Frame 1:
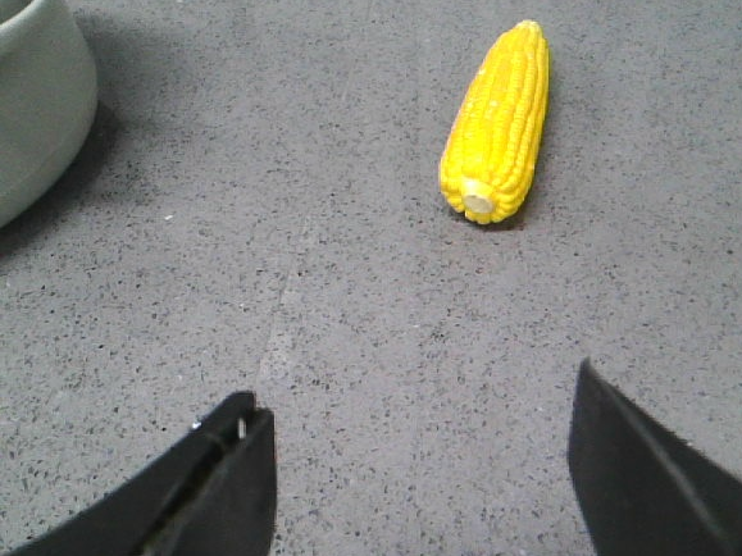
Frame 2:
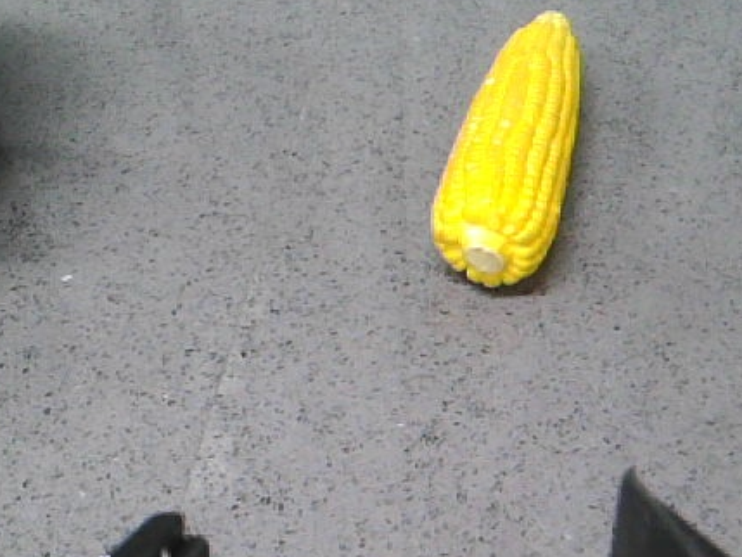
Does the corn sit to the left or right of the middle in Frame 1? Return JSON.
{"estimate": "right"}

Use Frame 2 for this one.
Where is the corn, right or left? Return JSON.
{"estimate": "right"}

